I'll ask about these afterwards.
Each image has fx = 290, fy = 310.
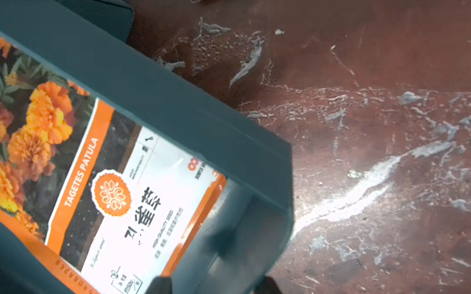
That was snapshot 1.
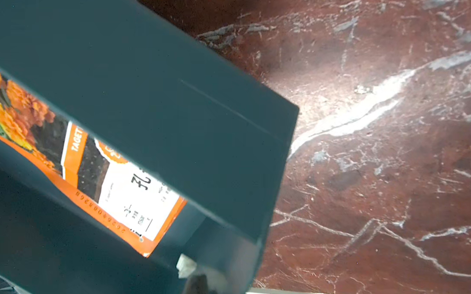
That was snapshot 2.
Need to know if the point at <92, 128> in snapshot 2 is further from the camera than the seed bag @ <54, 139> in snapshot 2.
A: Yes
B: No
B: No
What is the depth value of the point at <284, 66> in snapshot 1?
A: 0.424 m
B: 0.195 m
B: 0.195 m
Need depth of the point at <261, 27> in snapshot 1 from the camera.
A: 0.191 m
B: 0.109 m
A: 0.191 m
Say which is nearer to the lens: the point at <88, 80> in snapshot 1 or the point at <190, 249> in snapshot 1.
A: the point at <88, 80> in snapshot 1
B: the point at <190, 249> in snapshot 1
A: the point at <88, 80> in snapshot 1
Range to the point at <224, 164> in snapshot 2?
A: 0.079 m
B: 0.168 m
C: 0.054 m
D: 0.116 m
A: 0.079 m
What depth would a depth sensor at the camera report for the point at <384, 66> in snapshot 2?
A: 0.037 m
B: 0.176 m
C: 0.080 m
B: 0.176 m
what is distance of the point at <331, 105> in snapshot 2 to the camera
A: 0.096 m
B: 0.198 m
B: 0.198 m
